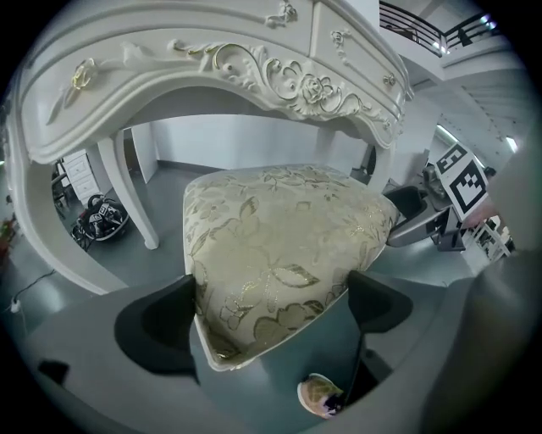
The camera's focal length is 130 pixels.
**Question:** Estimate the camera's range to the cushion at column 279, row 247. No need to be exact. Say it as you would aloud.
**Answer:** Ten centimetres

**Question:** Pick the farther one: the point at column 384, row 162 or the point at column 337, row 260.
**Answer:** The point at column 384, row 162

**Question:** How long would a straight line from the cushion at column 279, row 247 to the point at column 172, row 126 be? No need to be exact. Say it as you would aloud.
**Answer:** One hundred seventy-five centimetres

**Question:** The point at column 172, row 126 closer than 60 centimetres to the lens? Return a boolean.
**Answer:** False

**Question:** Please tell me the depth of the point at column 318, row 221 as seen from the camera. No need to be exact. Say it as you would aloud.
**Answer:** Twelve centimetres

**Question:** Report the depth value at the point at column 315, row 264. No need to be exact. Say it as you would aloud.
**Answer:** Ten centimetres

